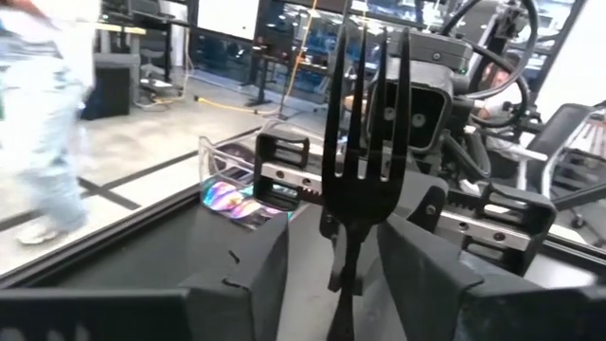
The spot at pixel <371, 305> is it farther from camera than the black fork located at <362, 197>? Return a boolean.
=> true
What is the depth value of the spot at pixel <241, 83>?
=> 4.77 m, roughly.
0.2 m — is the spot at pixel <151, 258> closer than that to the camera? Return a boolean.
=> false
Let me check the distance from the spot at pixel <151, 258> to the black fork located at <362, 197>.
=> Around 0.35 m.
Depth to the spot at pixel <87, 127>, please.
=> About 2.63 m.
